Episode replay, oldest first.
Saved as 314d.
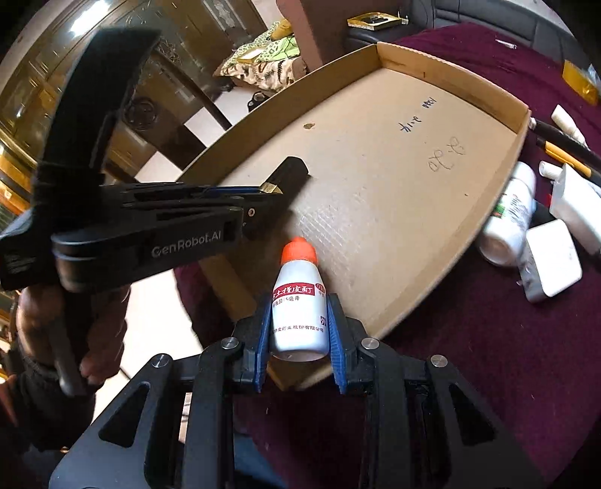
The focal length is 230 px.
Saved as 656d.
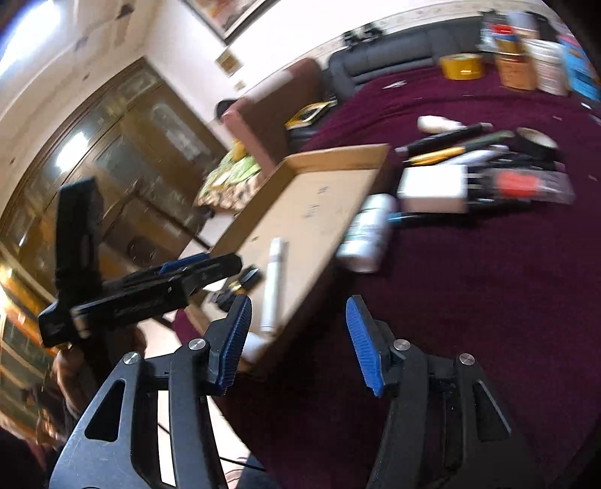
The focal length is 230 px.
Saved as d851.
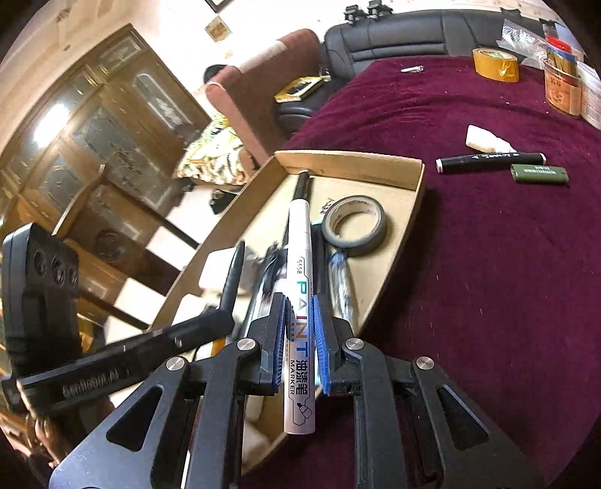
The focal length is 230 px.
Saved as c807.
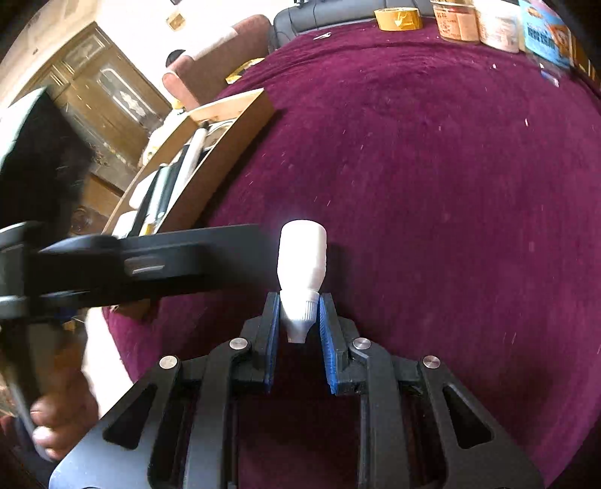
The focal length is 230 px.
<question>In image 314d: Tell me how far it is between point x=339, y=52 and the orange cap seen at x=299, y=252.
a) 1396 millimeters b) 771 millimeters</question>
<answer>a</answer>
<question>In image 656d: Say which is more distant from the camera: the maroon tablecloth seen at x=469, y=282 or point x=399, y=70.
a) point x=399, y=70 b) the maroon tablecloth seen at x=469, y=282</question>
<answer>a</answer>
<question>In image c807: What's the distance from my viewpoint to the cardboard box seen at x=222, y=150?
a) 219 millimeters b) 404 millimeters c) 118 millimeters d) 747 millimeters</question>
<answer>a</answer>
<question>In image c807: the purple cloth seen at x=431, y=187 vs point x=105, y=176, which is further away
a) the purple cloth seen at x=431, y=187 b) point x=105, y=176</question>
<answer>b</answer>
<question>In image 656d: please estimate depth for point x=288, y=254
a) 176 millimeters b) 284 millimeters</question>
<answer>b</answer>
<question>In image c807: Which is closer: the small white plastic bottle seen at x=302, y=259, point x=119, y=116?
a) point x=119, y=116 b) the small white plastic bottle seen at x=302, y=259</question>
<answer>b</answer>
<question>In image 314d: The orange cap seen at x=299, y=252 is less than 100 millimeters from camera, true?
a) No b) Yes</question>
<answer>a</answer>
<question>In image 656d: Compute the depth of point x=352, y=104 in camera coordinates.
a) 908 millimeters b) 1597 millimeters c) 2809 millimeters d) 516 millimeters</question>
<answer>d</answer>
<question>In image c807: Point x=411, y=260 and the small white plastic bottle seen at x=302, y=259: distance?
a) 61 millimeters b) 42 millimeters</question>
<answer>a</answer>
